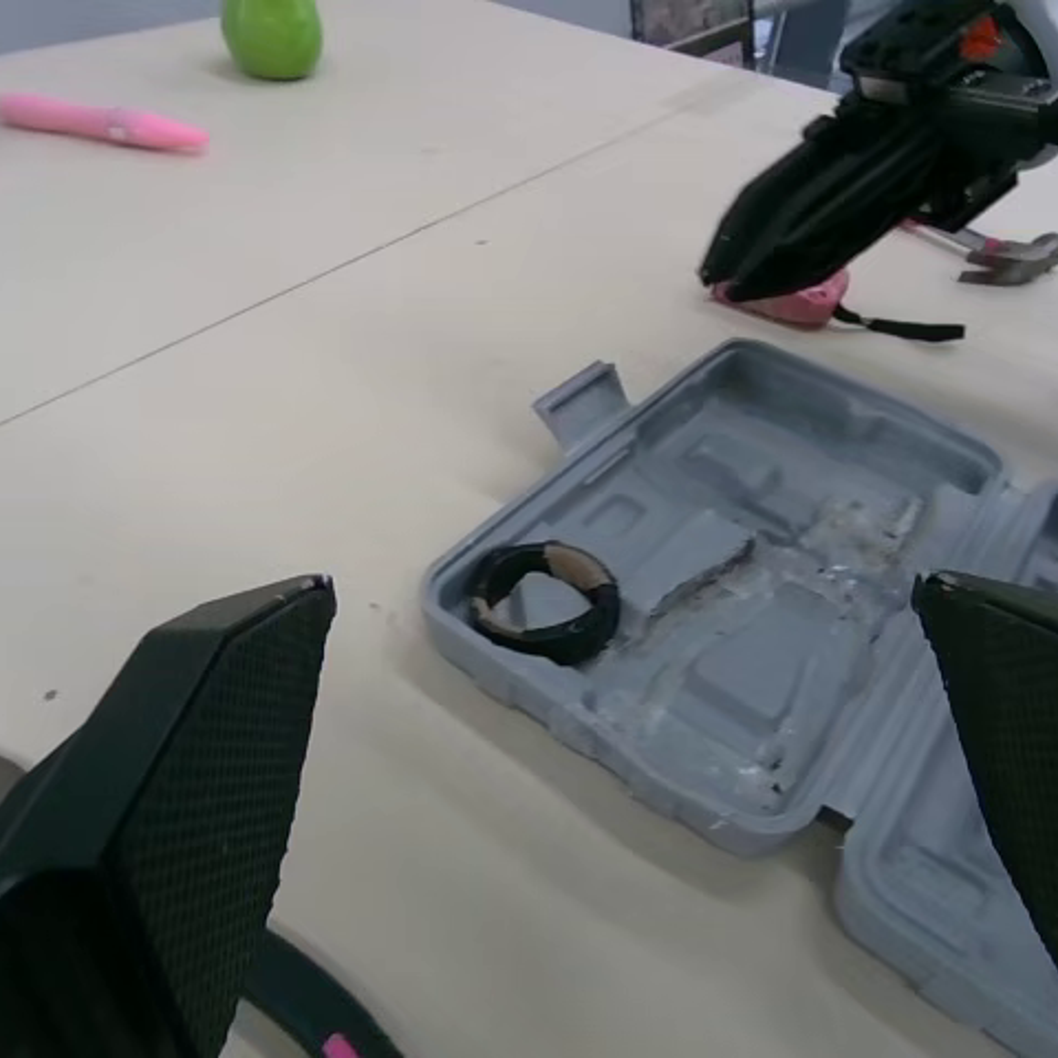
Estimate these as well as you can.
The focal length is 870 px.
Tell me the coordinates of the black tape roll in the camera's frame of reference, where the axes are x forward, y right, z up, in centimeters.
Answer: (23.7, 0.4, -3.0)
